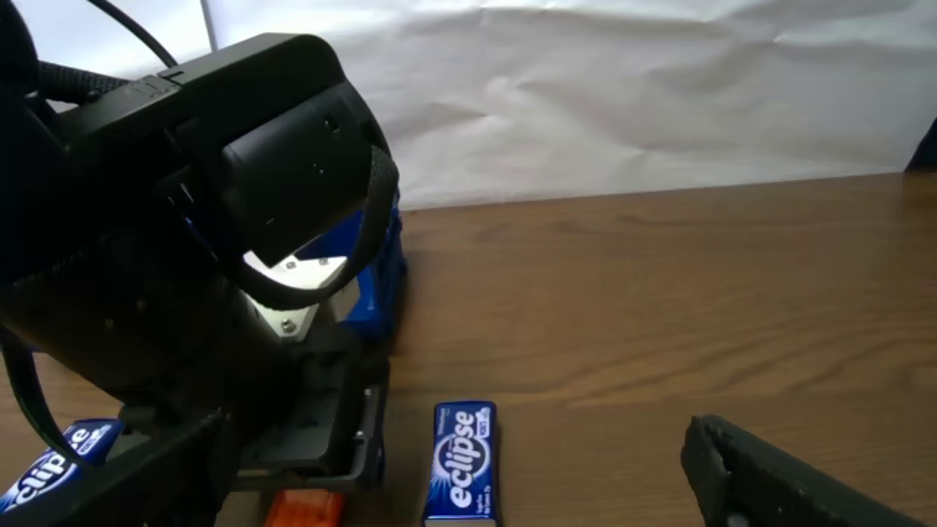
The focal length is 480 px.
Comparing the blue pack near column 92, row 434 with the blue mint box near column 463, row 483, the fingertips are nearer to the blue mint box.
